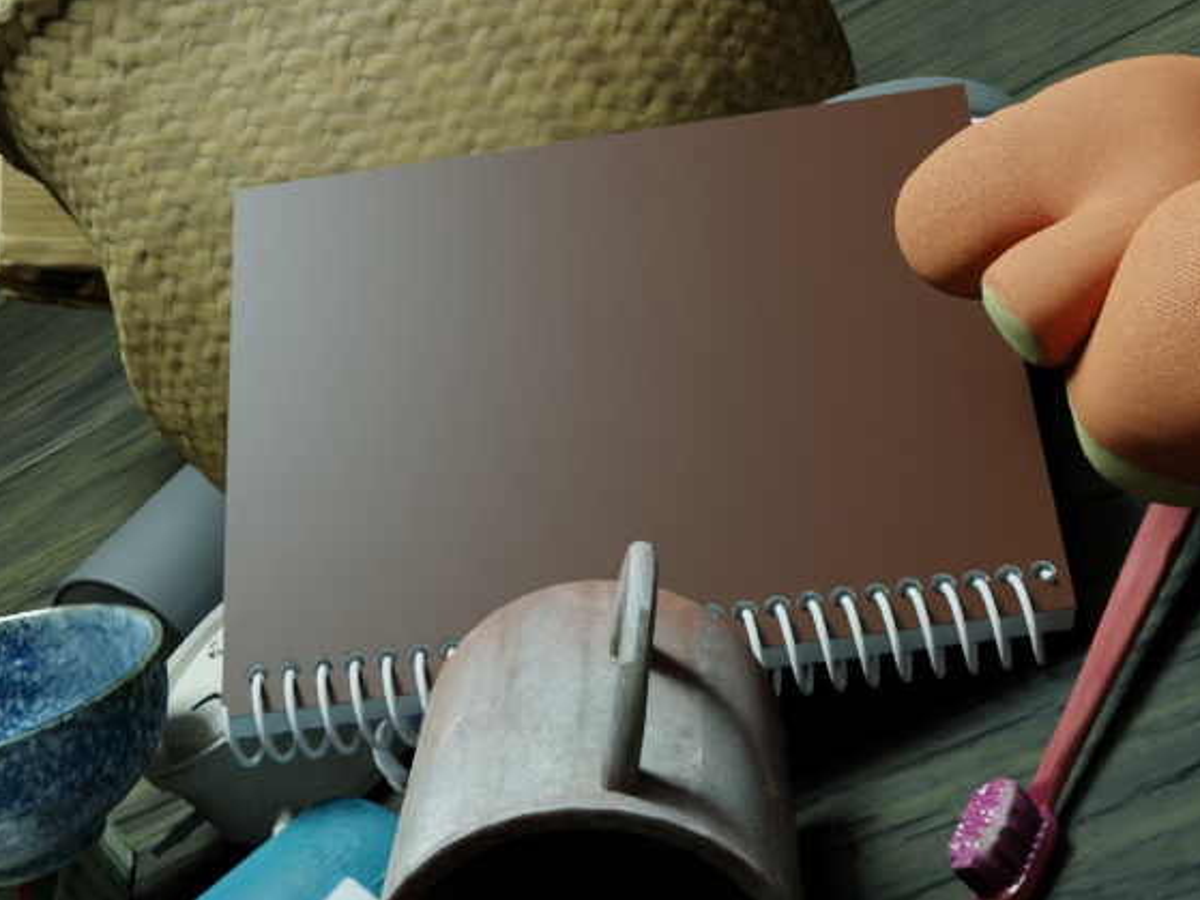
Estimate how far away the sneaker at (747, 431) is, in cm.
56.1
